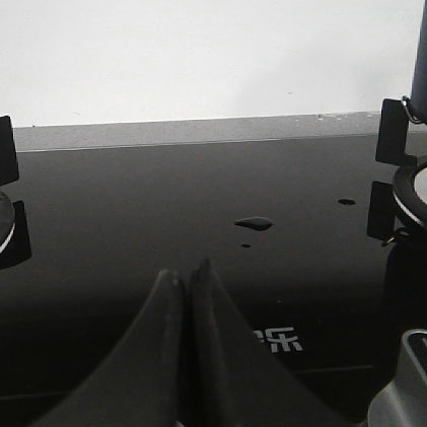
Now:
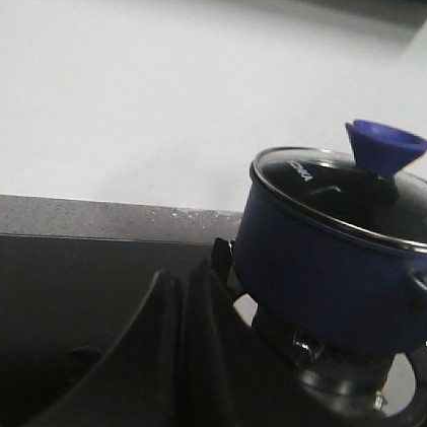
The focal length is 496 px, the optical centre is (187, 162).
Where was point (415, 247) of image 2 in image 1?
out of view
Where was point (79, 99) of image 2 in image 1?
[200, 5]
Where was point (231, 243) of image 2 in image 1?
[405, 100]
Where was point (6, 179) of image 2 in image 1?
[141, 105]
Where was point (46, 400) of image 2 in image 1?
[223, 262]
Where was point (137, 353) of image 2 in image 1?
on the gripper
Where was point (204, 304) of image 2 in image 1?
on the gripper
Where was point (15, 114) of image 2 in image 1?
[139, 33]
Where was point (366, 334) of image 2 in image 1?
out of view
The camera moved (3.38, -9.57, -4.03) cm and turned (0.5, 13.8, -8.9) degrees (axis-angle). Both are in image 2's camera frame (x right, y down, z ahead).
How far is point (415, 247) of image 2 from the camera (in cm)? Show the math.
Same point in image 1: out of view, so can't triangulate
Depth ≈ 29.4 cm
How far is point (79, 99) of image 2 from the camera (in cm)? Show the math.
Same point in image 1: (200, 5)
Lens distortion: small
With the camera's turn undone = (200, 5) rotated by (-0.5, -13.8, 8.9) degrees = (104, 2)
Disparity in y = 2 - 99 = -97 px
Pixels from centre = 2 - 162 = -160 px
Depth = (focal length · move down - pixels from centre · move ahead) / disparity = (496 · (-9.57) - (-160) · (-4.03)) / (-97) = (-4746.72 - 644.8) / (-97) = -5391.52 / (-97) = 55.6 cm
